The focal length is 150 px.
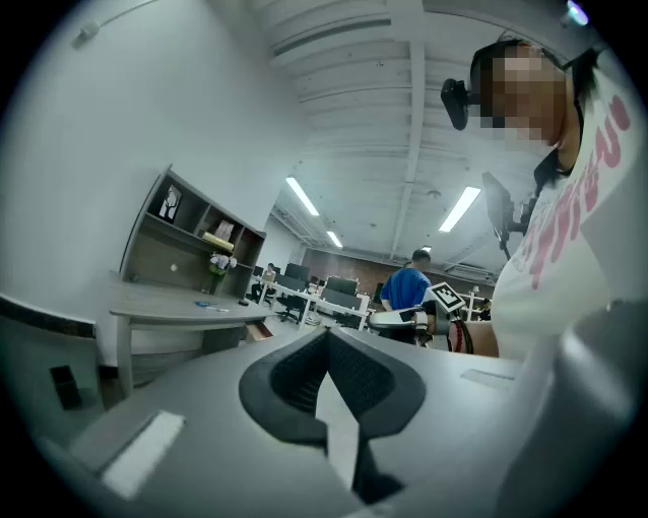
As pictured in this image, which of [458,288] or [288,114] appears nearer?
[288,114]

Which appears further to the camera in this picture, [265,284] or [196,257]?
[265,284]

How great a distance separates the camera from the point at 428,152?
1.469 meters

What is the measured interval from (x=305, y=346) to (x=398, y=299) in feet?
5.124

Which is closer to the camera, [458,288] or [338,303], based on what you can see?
[338,303]

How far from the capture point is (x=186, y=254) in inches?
31.19

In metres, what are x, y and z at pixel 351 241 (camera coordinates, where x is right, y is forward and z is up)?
(0.949, 5.117, 0.605)

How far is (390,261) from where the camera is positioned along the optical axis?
200.94 inches

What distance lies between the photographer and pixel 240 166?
997mm

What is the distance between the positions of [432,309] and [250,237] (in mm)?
1348

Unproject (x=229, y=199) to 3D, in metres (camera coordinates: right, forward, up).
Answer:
(-0.715, 0.999, 0.442)

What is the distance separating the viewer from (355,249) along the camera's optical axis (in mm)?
5323

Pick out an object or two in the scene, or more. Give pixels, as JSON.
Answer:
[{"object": "desk", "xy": [171, 303]}]

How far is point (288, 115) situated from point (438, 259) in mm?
5306

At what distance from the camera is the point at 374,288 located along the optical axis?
16.204 ft

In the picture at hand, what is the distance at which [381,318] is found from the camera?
25.3 centimetres

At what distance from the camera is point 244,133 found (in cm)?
91.9

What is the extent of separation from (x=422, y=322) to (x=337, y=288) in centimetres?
287.5
